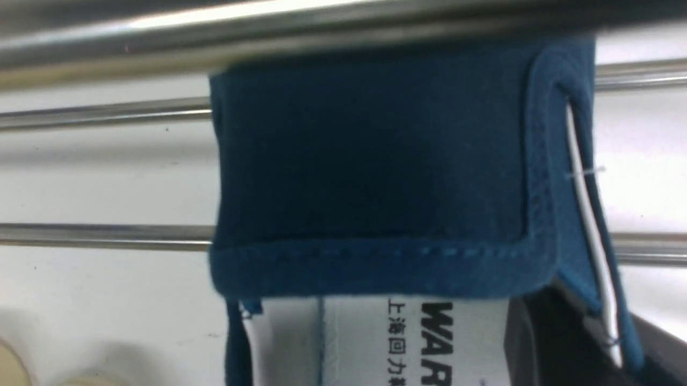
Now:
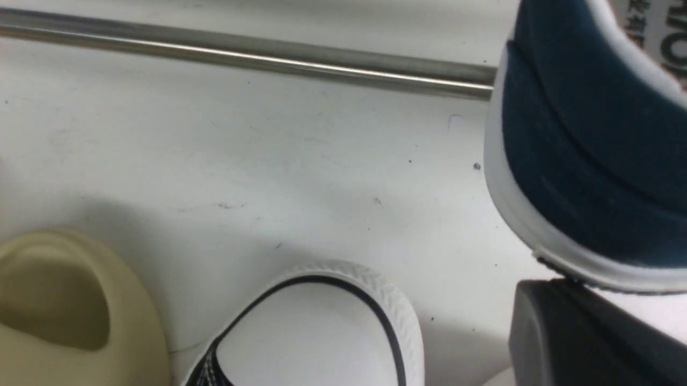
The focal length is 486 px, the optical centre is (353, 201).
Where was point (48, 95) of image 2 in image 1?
[65, 257]
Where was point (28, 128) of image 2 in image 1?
[53, 288]
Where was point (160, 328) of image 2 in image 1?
out of view
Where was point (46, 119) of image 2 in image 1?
[66, 277]
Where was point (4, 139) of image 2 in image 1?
[35, 299]
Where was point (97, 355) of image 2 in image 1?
out of view
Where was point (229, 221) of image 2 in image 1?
[219, 348]
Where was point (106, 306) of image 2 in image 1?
out of view
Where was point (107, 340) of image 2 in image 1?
out of view
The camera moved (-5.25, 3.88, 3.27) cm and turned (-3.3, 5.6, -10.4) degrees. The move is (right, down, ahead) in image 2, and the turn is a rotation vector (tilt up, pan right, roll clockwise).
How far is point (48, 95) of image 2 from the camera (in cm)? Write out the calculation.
In image 1: (65, 257)
Lens distortion: small
Corrected for the turn = (65, 257) rotated by (3.3, -5.6, 10.4) degrees = (-6, 171)
Disparity in y = 171 - 95 = 76 px
Pixels from centre = 171 - 201 = -30 px
Depth = (focal length * move down - pixels from centre * move ahead) / disparity = (486 * 3.88 - (-30) * 3.27) / 76 = (1885.68 - (-98.1)) / 76 = 1983.78 / 76 = 26.1 cm
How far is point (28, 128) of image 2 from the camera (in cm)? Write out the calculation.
In image 1: (53, 288)
Lens distortion: small
Corrected for the turn = (53, 288) rotated by (3.3, -5.6, 10.4) degrees = (-24, 201)
Disparity in y = 201 - 128 = 73 px
Pixels from centre = 201 - 201 = 0 px
Depth = (focal length * move down - pixels from centre * move ahead) / disparity = (486 * 3.88 - 0 * 3.27) / 73 = (1885.68 - 0) / 73 = 1885.68 / 73 = 25.8 cm
